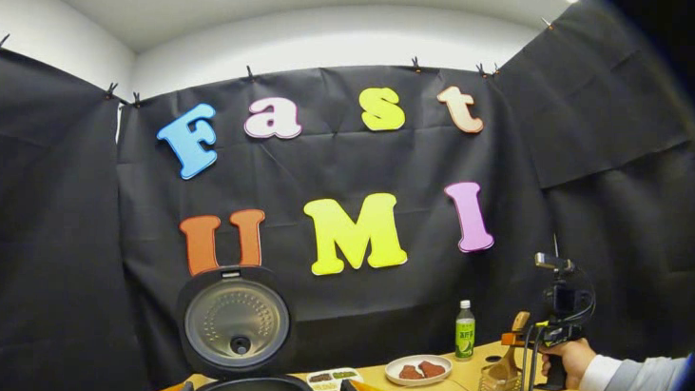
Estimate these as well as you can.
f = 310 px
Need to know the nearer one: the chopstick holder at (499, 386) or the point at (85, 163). The chopstick holder at (499, 386).
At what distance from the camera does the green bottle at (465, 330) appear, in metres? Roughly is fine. 0.77m.
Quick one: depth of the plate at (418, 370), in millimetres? 704mm.
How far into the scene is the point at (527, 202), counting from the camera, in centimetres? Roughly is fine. 115cm.
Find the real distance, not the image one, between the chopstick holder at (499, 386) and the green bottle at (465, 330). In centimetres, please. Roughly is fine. 35cm.
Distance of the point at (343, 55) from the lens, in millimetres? 1530mm.
